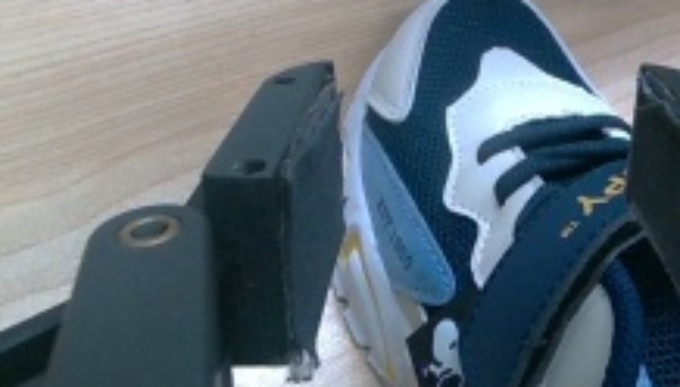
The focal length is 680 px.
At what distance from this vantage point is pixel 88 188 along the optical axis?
0.21 metres

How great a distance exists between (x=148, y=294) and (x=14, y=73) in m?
0.18

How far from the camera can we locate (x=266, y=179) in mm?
77

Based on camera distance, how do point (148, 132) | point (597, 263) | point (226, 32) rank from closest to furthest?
point (597, 263) → point (148, 132) → point (226, 32)

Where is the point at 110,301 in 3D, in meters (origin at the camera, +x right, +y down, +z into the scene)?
(-0.021, 0.010, 0.067)

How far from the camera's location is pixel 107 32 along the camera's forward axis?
0.770ft

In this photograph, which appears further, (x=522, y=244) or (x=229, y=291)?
(x=522, y=244)

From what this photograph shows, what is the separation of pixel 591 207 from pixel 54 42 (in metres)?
0.18

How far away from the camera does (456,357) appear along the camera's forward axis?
141 millimetres

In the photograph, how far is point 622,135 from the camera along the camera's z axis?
0.548 feet

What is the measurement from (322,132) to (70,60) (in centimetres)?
16.1

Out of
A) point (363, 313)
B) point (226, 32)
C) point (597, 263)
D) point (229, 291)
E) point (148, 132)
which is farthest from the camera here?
point (226, 32)

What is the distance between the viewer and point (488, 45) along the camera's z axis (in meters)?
0.20

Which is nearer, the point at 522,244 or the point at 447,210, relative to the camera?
the point at 522,244

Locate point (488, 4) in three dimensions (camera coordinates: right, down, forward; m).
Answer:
(0.046, -0.059, 0.204)

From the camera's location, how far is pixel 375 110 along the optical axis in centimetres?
19.2

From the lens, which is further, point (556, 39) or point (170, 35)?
point (170, 35)

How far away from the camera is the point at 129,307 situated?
6.6 centimetres

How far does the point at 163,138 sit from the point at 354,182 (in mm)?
65

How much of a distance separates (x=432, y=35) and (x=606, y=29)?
0.12 m

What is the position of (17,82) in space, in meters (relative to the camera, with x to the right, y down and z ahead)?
(-0.098, -0.035, 0.221)

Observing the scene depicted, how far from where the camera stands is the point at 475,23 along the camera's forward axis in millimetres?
200
